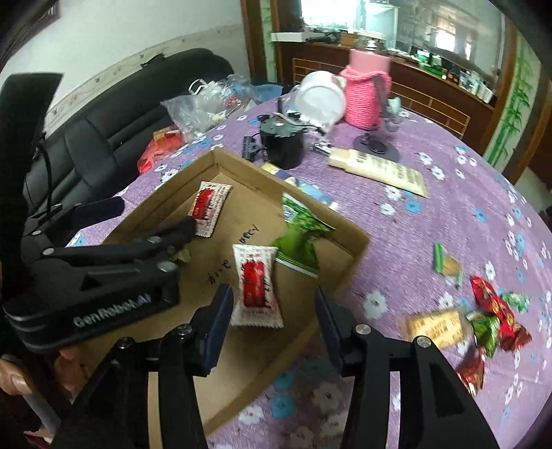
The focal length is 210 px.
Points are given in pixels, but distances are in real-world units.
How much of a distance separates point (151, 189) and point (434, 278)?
36.9 cm

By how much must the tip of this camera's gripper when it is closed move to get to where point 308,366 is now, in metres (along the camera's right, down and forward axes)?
(0.027, 0.069, 0.014)

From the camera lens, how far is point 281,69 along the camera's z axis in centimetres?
102.2

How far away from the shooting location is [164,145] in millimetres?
718

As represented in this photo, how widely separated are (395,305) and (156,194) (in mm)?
269

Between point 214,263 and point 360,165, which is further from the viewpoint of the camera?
point 360,165

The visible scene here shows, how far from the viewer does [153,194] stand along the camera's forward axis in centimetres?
20.6

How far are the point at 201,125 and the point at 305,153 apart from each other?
27.98 inches

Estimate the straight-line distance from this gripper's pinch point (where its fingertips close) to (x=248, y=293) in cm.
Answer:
3.3

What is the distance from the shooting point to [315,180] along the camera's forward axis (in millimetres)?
251

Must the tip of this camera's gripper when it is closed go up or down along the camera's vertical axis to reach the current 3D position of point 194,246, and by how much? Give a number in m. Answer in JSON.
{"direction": "up", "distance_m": 0.023}

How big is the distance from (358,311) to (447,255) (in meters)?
0.117

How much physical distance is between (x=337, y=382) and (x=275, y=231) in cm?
14.8

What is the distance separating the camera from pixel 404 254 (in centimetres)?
18.9

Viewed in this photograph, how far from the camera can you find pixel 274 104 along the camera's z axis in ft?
1.240

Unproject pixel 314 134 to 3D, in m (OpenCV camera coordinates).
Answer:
(0.065, -0.154, 0.305)

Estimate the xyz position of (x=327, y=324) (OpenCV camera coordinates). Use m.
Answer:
(0.023, 0.039, 0.082)

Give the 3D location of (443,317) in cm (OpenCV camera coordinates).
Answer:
(16.1, 7.9, 14.0)

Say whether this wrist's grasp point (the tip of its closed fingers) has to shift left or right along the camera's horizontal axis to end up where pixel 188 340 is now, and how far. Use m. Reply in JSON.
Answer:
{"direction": "left", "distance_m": 0.033}

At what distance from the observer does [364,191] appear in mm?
236

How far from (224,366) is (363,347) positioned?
0.411 ft

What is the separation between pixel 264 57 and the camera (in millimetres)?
1112

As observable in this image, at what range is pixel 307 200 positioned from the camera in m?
0.179

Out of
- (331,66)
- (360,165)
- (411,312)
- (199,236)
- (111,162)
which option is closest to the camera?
(411,312)

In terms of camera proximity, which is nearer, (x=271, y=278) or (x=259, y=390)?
(x=259, y=390)

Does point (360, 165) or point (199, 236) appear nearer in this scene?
point (199, 236)

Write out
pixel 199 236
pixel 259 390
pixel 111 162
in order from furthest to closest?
pixel 111 162 → pixel 199 236 → pixel 259 390
